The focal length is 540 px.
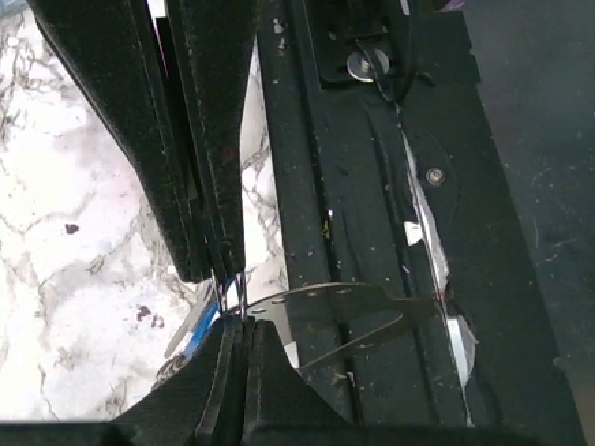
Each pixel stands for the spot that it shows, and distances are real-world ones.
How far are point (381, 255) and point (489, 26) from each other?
20.2cm

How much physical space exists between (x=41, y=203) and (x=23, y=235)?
0.03 m

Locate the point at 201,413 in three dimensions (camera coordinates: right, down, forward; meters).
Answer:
(-0.015, 0.029, 0.079)

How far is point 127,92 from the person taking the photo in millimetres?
94

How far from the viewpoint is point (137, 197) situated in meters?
0.36

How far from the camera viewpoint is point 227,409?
0.08 m

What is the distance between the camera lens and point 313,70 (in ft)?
1.33

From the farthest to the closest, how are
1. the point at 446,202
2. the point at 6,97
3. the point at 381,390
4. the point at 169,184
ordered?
the point at 6,97, the point at 446,202, the point at 381,390, the point at 169,184

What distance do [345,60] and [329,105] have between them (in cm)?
3.7

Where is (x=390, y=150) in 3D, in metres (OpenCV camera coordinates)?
(0.064, -0.049, 0.377)

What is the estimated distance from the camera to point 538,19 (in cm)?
41.9

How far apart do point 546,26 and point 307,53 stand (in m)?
0.18

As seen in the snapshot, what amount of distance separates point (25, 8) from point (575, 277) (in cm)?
44.9

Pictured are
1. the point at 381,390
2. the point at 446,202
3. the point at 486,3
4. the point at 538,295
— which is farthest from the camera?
the point at 486,3

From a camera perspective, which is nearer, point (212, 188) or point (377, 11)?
point (212, 188)

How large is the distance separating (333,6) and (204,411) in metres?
0.39

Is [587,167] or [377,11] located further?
[377,11]

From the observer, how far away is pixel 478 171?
36.9 centimetres

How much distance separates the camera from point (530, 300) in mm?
334

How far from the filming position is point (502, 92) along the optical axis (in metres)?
0.39

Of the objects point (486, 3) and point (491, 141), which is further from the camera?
point (486, 3)

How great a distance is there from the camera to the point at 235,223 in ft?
0.40

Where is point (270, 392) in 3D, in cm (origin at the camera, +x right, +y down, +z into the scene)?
(-0.5, 2.9, 8.9)
